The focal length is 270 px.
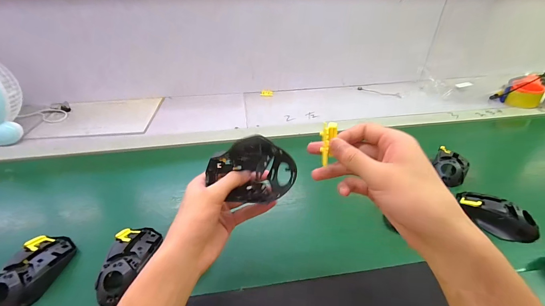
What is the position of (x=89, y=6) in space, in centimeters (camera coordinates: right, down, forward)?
(-49.9, -39.9, 72.8)

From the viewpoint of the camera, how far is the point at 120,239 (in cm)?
40.3

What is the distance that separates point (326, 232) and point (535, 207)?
0.787m

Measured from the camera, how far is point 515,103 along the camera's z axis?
790 mm

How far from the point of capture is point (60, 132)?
2.355 feet

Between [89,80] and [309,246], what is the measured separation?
83.8cm

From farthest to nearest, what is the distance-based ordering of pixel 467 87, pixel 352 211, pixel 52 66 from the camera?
pixel 467 87
pixel 52 66
pixel 352 211

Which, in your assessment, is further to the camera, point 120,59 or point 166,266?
point 120,59

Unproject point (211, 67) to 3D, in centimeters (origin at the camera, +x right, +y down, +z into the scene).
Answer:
(-19.3, -26.9, 84.5)

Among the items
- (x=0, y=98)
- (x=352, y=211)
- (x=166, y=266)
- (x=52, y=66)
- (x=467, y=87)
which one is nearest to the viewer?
(x=166, y=266)

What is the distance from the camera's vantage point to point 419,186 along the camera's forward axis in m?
0.220

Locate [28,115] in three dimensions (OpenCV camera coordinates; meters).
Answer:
(-0.703, -0.107, 0.769)

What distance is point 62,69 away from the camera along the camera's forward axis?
81.3 centimetres

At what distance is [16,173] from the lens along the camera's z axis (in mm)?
626

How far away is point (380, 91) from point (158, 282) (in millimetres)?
863

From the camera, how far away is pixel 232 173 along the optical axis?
31.9 cm

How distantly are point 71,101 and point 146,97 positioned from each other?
0.734 ft

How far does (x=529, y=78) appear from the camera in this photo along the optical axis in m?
0.760

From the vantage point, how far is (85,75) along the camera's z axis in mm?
827

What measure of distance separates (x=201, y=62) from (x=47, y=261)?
2.090ft

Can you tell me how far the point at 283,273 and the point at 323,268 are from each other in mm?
63

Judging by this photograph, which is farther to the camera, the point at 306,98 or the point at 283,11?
the point at 306,98

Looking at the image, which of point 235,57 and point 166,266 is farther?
point 235,57
